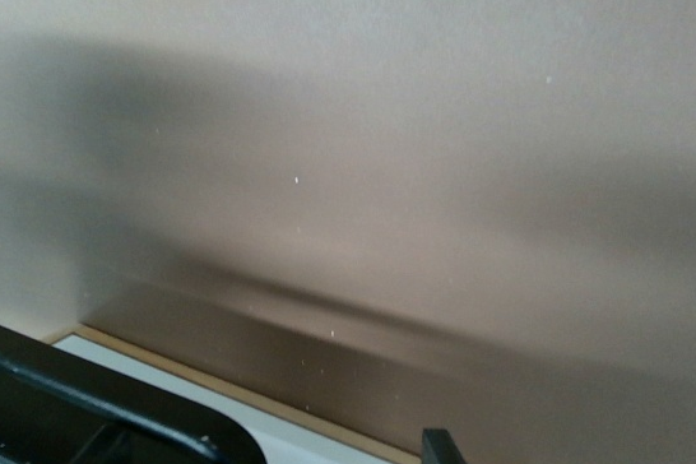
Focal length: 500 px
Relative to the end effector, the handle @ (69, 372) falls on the left.
